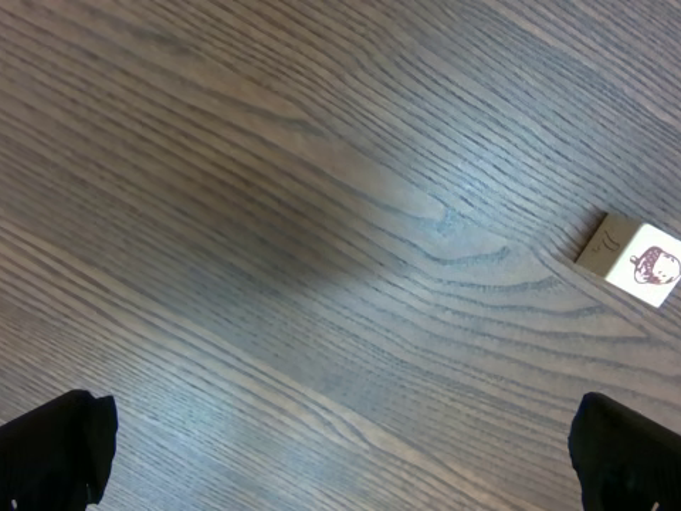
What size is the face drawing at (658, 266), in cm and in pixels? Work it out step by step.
Physical size: about 2.0 cm
Endpoints: (636, 266), (680, 266)
Size in pixels = 680 - 636 = 44 px
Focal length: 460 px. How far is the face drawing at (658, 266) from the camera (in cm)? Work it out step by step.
Depth = focal length * physical size / size in pixels = 460 * 2.0 / 44 = 20.9 cm
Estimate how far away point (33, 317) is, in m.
0.25
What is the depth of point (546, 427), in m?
0.26
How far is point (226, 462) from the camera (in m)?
0.27
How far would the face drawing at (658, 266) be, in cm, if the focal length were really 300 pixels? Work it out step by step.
Depth = focal length * physical size / size in pixels = 300 * 2.0 / 44 = 13.6 cm
